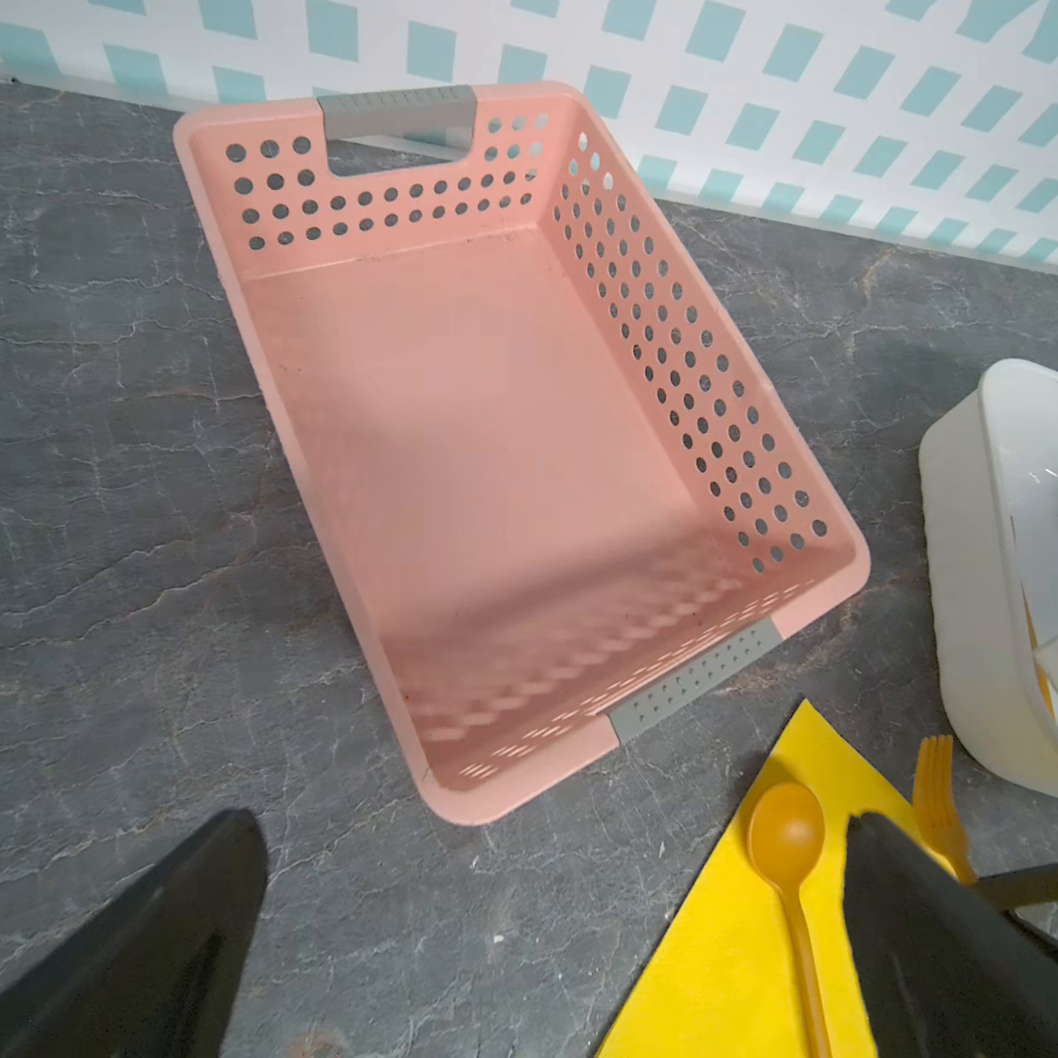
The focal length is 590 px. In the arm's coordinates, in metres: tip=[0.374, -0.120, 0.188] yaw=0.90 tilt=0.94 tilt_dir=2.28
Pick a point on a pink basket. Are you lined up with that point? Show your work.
Pink basket: at (586, 526)
Spot straight below the gripper: (432, 833)
Offset right in the image: about 0.071 m
Offset up in the image: about 0.138 m
Image right, in the arm's axes = (cos(yaw), sin(yaw)) = (cos(0.90), sin(0.90)) = (0.622, 0.783)
Image up, in the arm's axes = (-sin(yaw), cos(yaw)) = (-0.783, 0.622)
Move = offset right * image right + offset up * image up = 0.071 * (0.622, 0.783) + 0.138 * (-0.783, 0.622) = (-0.064, 0.141) m
Goal = tip + move = (0.374, -0.120) + (-0.064, 0.141) = (0.310, 0.021) m
Distance to move = sqrt((-0.064)^2 + 0.141^2) = 0.155 m
Lined up (within 0.02 m)? 0.155 >= 0.02, so no
